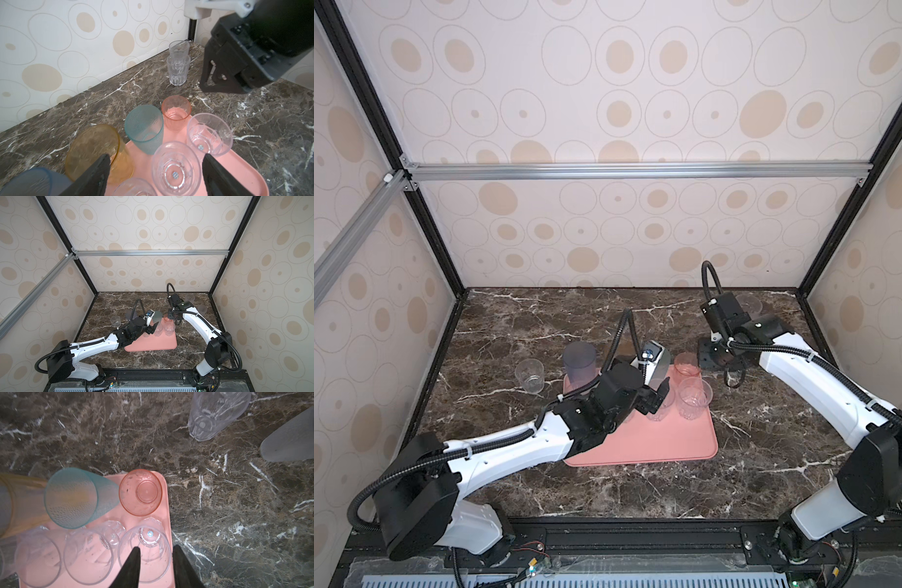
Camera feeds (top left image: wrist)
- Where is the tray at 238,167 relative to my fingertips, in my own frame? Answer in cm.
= right: 18.8, then down: 15.6, then forward: 9.2
